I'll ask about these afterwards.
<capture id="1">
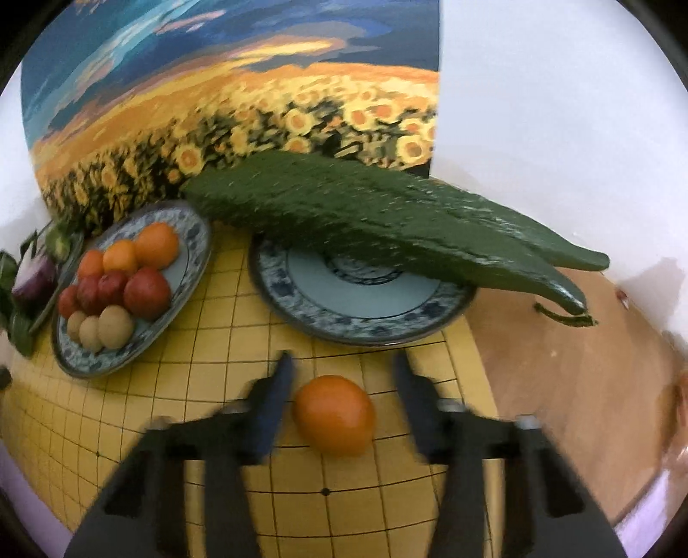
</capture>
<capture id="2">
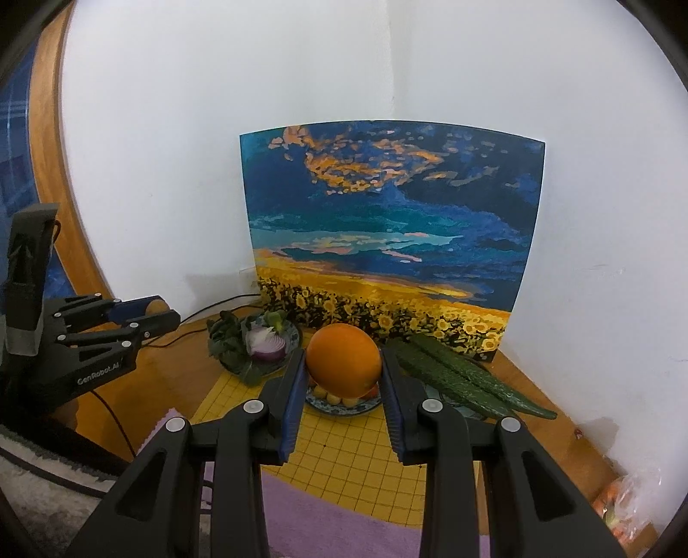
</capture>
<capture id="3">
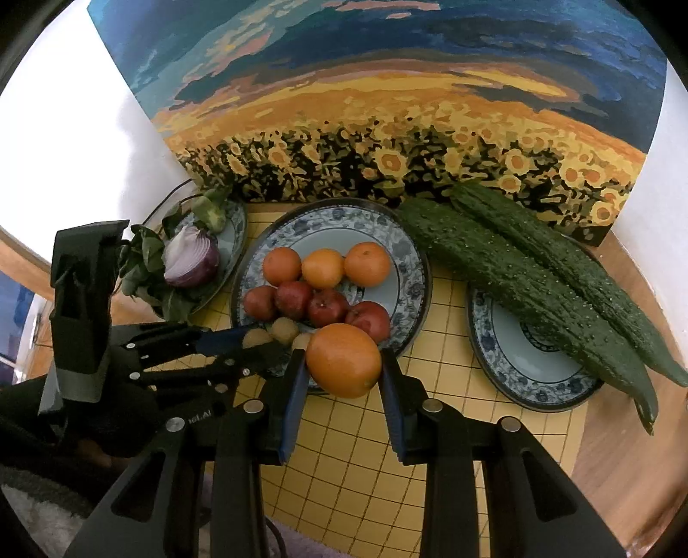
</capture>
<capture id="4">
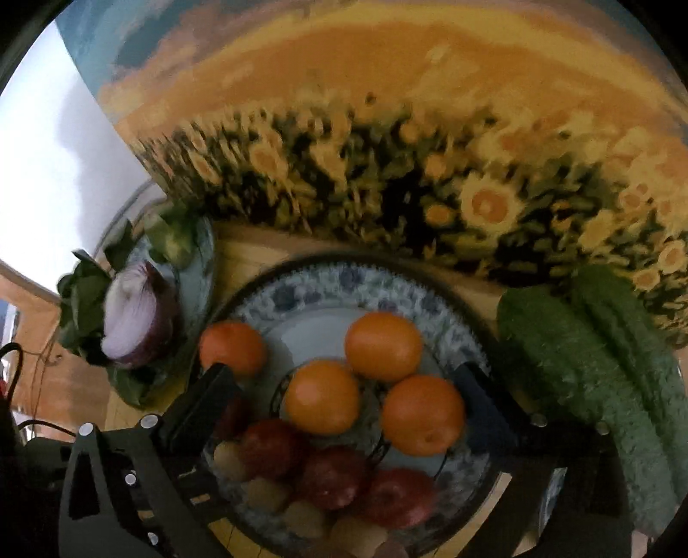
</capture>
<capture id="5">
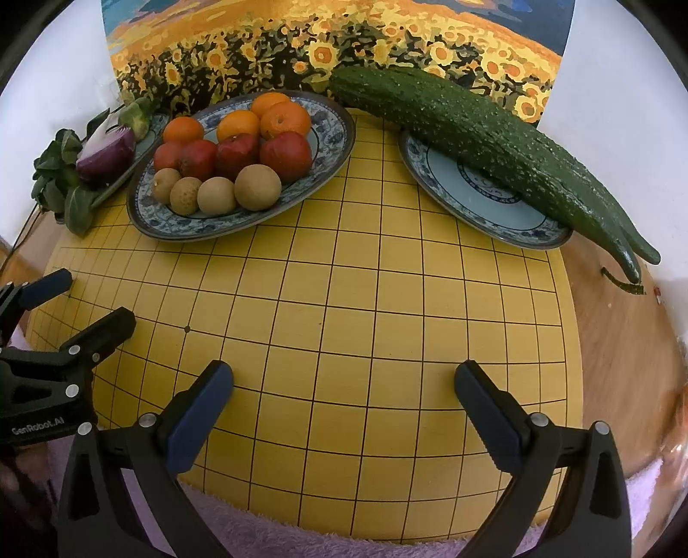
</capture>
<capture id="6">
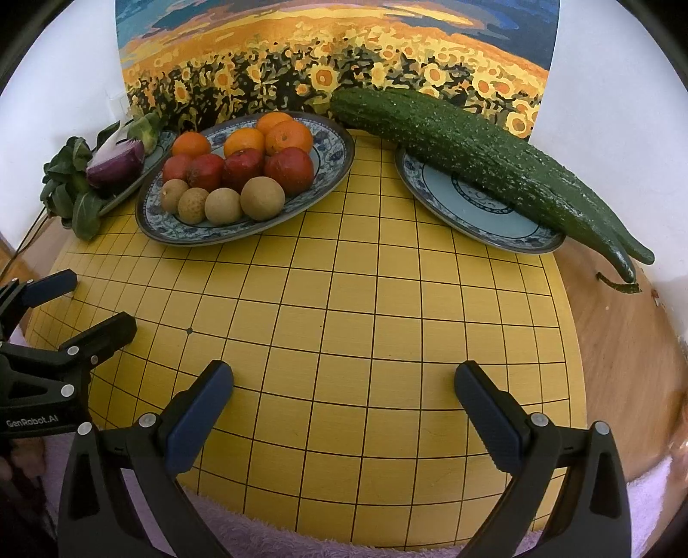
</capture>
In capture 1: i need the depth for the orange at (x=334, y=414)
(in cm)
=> 8.7 centimeters.
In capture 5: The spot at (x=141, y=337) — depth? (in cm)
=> 11.5 centimeters.
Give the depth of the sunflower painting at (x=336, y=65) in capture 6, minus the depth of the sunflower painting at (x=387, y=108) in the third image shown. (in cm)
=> 2.4 centimeters.
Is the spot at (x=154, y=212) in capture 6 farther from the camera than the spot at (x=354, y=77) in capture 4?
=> Yes.
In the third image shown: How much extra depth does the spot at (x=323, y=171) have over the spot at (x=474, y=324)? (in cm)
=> 6.3 centimeters.
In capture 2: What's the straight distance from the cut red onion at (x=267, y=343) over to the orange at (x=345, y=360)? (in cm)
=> 37.3 centimeters.
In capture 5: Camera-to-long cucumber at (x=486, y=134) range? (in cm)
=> 12.1 centimeters.
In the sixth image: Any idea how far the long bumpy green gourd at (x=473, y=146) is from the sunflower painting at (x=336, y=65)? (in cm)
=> 15.4 centimeters.
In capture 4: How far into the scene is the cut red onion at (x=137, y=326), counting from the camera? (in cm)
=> 12.1 centimeters.
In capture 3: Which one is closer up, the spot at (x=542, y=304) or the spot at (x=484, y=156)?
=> The spot at (x=542, y=304).
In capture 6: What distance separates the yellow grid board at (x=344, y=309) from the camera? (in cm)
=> 12.9 centimeters.
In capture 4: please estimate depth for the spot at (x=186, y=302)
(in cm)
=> 17.1 centimeters.
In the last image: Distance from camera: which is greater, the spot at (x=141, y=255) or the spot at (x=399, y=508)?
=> The spot at (x=141, y=255).
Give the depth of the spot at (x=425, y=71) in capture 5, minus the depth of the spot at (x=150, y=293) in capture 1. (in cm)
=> 4.3 centimeters.
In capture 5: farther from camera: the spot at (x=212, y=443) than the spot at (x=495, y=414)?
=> Yes.
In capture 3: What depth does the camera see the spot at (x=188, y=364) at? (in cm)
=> 23.8 centimeters.
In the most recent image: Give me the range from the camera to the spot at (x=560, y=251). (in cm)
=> 15.7 centimeters.
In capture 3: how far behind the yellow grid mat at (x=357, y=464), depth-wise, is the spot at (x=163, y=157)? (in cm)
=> 13.8 centimeters.
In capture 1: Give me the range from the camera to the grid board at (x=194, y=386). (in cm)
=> 11.6 centimeters.
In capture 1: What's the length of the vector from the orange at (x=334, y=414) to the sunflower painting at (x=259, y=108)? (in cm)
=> 21.4 centimeters.
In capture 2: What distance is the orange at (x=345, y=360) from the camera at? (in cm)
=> 10.0 centimeters.
